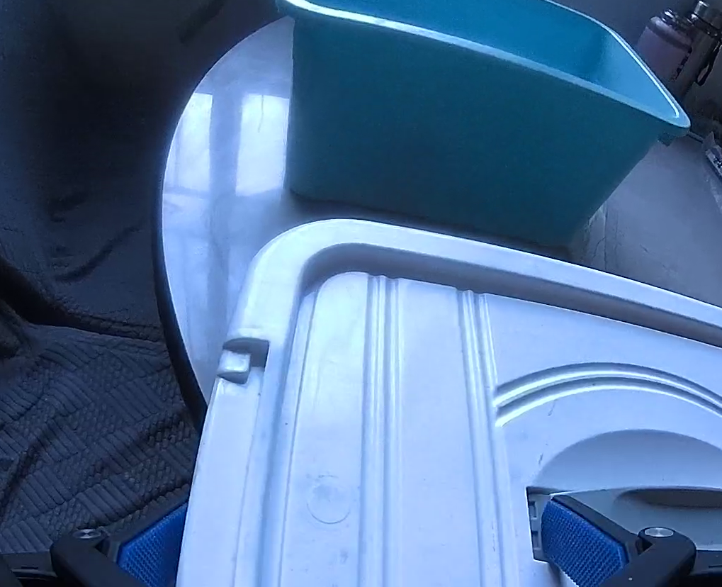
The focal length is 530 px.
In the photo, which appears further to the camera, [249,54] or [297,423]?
[249,54]

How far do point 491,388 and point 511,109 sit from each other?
0.25 meters

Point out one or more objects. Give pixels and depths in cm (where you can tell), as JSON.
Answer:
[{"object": "teal bin", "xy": [455, 118], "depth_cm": 36.8}, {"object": "white plastic lid", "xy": [399, 423], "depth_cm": 15.6}, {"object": "recessed handle", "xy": [654, 494]}]

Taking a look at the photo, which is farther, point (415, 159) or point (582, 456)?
point (415, 159)

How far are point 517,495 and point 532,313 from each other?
3.08 inches

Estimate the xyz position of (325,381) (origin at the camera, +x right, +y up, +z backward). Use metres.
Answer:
(-0.011, -0.027, -0.162)

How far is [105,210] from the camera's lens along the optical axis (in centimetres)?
74.4

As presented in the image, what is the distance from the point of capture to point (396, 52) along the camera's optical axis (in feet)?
1.07

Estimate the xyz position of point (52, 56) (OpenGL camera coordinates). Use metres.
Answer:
(-0.509, 0.414, -0.719)

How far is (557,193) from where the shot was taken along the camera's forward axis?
41.8 centimetres

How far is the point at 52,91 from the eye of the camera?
730 mm

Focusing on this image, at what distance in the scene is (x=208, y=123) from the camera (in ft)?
1.58

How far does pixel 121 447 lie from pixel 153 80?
29.14 inches

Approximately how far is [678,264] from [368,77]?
0.41m

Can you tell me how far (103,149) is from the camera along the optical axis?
84.0 cm

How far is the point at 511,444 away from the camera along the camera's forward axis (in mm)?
157

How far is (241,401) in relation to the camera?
0.478ft
